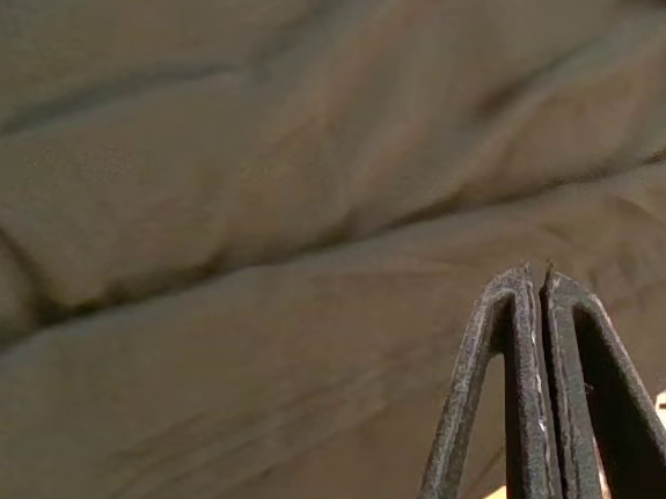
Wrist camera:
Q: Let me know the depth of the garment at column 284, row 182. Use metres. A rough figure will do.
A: 0.27 metres from the camera.
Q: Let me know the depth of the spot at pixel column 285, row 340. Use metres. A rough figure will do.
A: 0.26 metres from the camera.
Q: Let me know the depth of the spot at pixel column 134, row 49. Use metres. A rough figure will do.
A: 0.24 metres from the camera.
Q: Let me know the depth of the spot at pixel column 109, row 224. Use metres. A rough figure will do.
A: 0.23 metres from the camera.
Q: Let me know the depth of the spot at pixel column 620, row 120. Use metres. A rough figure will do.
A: 0.38 metres from the camera.
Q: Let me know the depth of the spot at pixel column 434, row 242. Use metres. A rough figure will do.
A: 0.30 metres from the camera.
